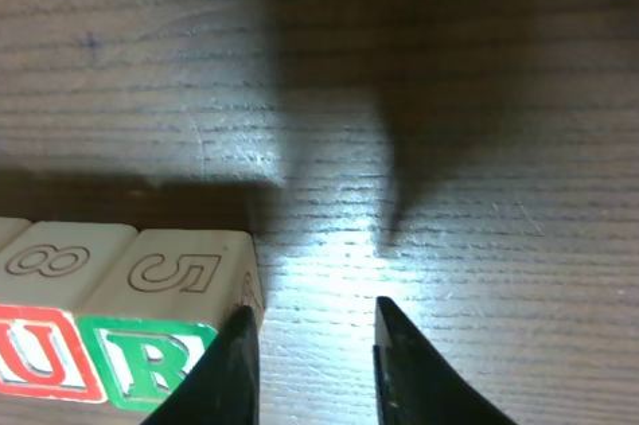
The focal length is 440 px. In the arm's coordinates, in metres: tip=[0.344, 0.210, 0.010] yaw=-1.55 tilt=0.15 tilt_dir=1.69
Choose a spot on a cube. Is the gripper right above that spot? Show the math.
Cube: at (175, 288)
Where the gripper would land: (315, 283)
Error right in the image ≈ -0.027 m
Error up in the image ≈ 0.013 m
Image right, in the arm's axes = (cos(yaw), sin(yaw)) = (cos(-1.55), sin(-1.55)) = (0.021, -1.000)
Image up, in the arm's axes = (-sin(yaw), cos(yaw)) = (1.000, 0.021)
Move = error right × image right + error up × image up = -0.027 × (0.021, -1.000) + 0.013 × (1.000, 0.021) = (0.012, 0.027) m
Target = tip + move = (0.344, 0.210) + (0.012, 0.027) = (0.356, 0.237) m
Length of the move = √(0.012² + 0.027²) = 0.030 m
Lined up (within 0.02 m)? 0.030 ≥ 0.02, so no
